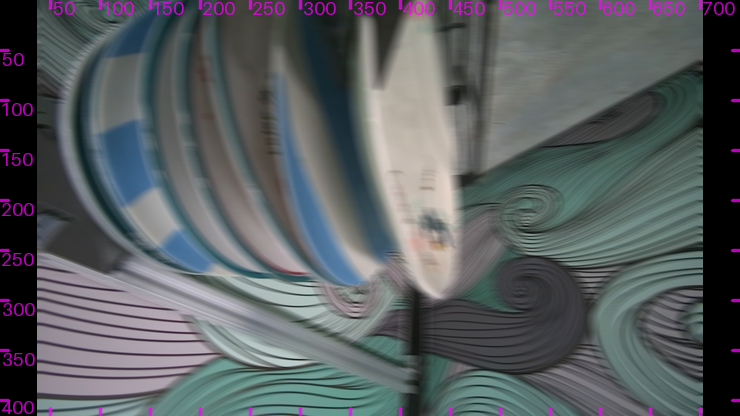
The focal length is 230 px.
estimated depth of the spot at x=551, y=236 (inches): 16.3
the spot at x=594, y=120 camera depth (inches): 17.9
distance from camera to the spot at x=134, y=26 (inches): 5.1
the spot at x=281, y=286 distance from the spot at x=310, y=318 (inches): 2.7
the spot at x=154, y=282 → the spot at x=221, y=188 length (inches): 9.0
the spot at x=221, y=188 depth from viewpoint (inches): 4.4
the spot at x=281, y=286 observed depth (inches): 14.8
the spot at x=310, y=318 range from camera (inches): 15.2
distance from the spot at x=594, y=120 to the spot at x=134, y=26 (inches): 26.3
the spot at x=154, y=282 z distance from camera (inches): 10.0
